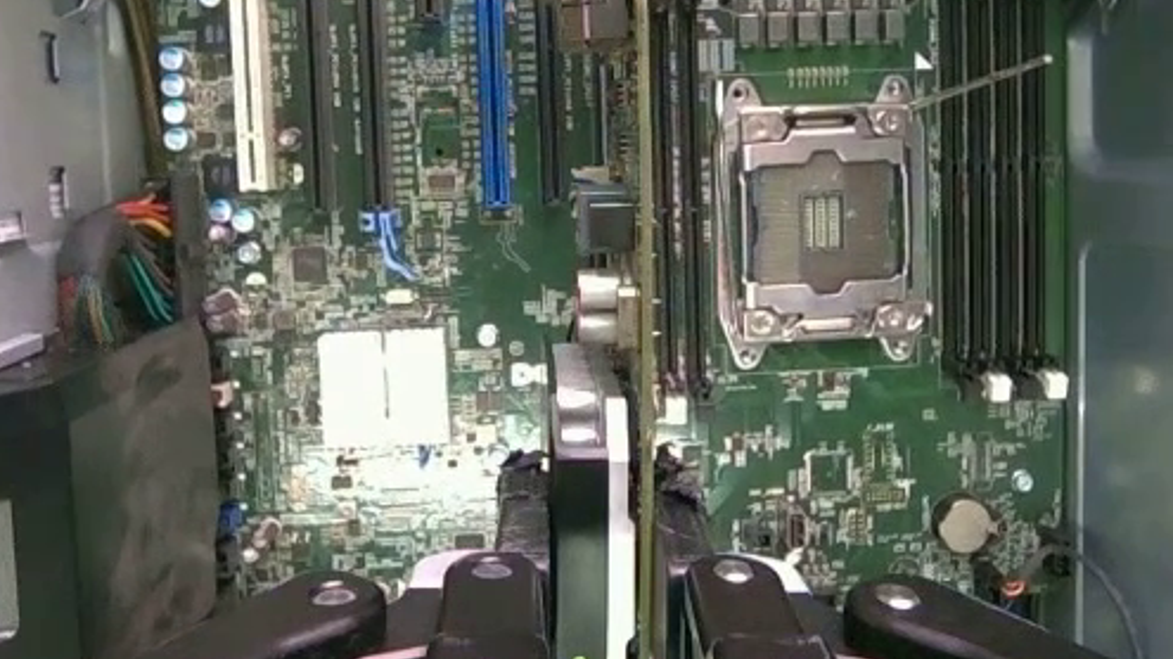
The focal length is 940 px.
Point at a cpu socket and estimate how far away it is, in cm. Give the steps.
Pixel: (818, 183)
Edge pixels: (815, 104), (825, 338)
Size in the image = √((825 − 815)² + (338 − 104)²) = 234 px
True size ≈ 8.4 cm
Depth = focal length × true size / size in the image = 940 × 8.4 / 234 = 33.7 cm
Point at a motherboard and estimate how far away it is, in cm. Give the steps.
Pixel: (401, 148)
Edge pixels: (209, 196), (1059, 166)
Size in the image = √((1059 − 209)² + (196 − 166)²) = 851 px
True size ≈ 30.6 cm
Depth = focal length × true size / size in the image = 940 × 30.6 / 851 = 33.8 cm
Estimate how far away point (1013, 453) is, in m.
0.346
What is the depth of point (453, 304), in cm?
33.5
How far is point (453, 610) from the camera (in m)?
0.096
